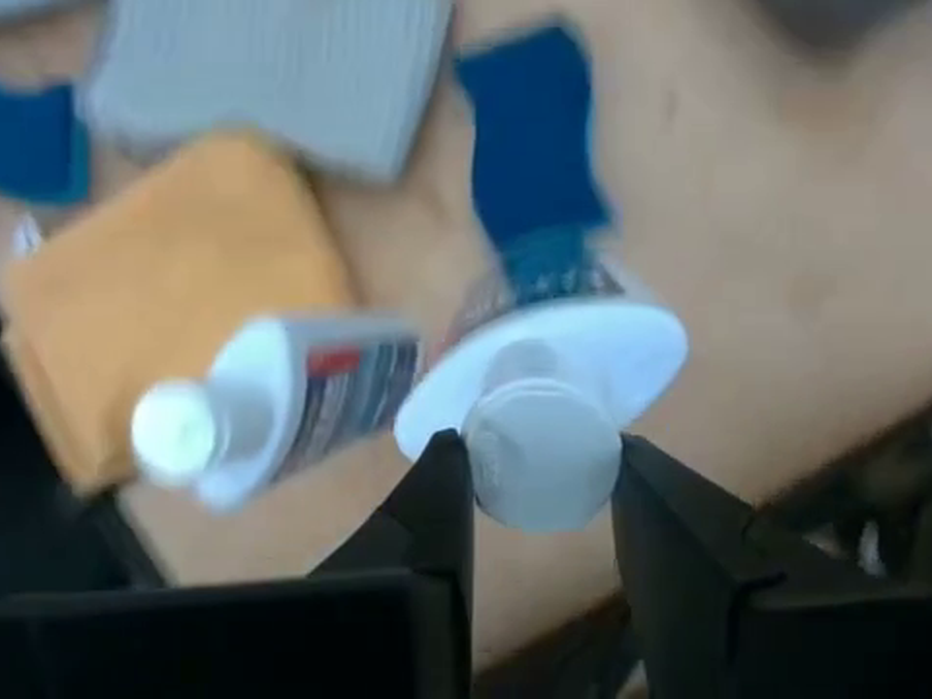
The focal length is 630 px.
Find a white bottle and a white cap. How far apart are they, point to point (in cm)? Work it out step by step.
White bottle: at (303, 389), depth ≈ 20.9 cm
White cap: at (540, 433), depth ≈ 9.9 cm
Difference in the image plane ≈ 7.1 cm
Depth difference = 20.9 - 9.9 = 11.0 cm
Total distance = √(difference in the image plane² + depth difference²) = √(7.1² + 11.0²) = 13.1 cm
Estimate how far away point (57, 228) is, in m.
0.381
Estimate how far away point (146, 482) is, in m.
0.374
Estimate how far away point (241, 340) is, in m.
0.208
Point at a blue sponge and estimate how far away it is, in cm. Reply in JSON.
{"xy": [0, 138], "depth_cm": 37.3}
